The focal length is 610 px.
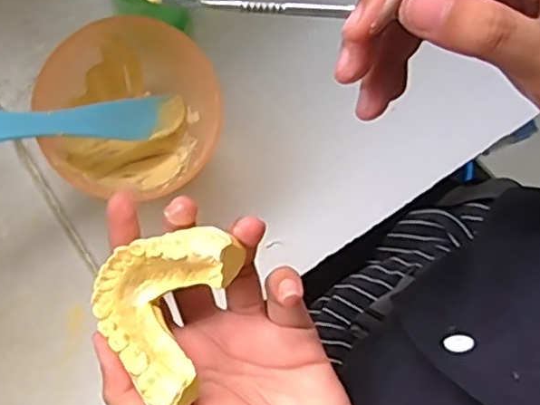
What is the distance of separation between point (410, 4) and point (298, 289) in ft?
0.359

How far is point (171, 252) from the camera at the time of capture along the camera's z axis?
0.807 ft

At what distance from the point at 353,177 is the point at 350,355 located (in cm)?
17.4

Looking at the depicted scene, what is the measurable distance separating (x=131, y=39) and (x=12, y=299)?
20.7 centimetres

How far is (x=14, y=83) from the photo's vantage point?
17.80 inches

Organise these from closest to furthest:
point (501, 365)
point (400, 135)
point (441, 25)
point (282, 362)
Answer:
1. point (441, 25)
2. point (501, 365)
3. point (282, 362)
4. point (400, 135)

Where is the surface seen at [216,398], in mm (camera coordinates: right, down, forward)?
(-23, 79, 257)

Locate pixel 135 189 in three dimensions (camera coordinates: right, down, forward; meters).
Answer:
(-0.093, -0.009, 0.415)

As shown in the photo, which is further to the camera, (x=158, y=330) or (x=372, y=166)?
(x=372, y=166)

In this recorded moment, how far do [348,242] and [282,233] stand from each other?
4.9 cm

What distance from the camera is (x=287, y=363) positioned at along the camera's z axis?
271mm

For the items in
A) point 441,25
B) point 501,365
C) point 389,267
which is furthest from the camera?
point 389,267

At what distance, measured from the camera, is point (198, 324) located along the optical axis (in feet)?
0.918

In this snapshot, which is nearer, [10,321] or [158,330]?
[158,330]

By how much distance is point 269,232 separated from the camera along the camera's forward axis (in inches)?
18.01

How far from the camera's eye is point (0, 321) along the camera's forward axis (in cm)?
43.2

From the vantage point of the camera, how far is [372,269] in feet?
1.391

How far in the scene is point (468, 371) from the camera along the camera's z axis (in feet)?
0.826

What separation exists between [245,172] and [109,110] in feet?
0.373

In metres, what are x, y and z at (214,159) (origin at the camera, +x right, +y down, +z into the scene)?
(-0.042, -0.032, 0.452)

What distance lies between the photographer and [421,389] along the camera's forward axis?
0.263 m

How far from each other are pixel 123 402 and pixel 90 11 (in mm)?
327

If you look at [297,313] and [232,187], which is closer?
[297,313]
